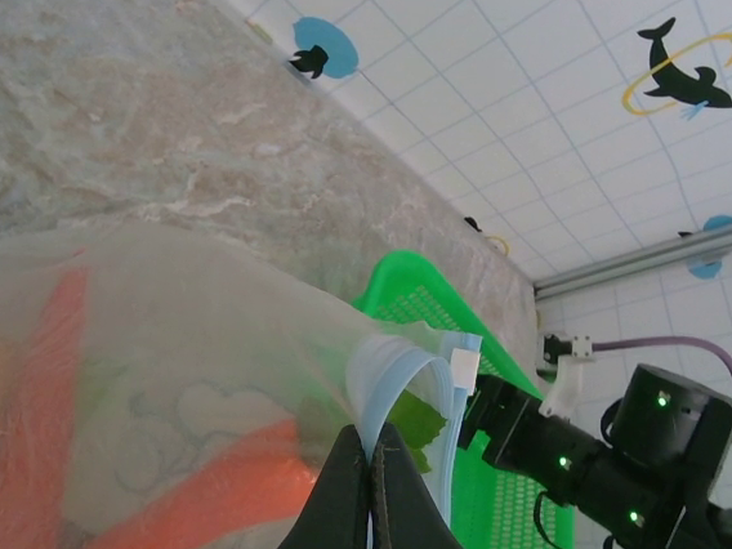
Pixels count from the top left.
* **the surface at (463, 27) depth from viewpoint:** 566 millimeters.
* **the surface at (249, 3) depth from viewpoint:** 558 millimeters.
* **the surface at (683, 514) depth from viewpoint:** 317 millimeters.
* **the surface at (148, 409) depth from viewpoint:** 306 millimeters.
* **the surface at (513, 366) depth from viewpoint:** 559 millimeters.
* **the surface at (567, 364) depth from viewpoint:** 424 millimeters.
